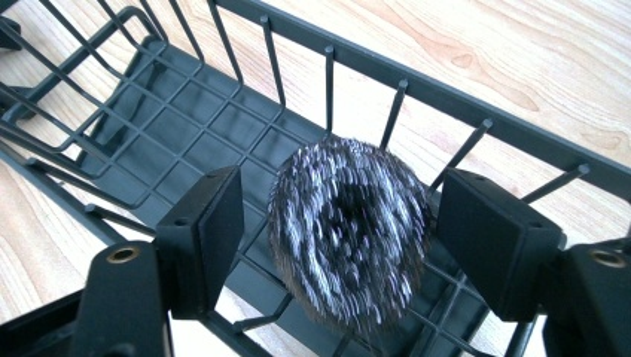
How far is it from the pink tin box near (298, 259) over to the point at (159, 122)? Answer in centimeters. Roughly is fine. Not in frame
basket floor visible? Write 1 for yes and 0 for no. 1
